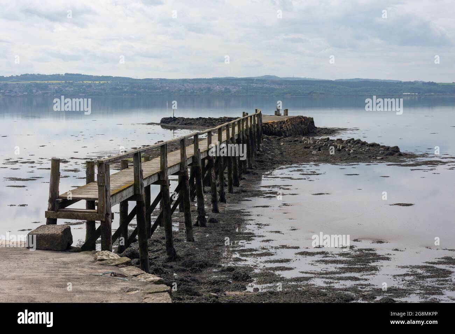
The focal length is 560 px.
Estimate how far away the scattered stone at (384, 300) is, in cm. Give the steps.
Opposite edges: (376, 300), (395, 300)
True size ~ 32.9 cm
Size in the image = 395 - 376 = 19 px
Depth = focal length * true size / size in the image = 560 * 32.9 / 19 = 969.7 cm
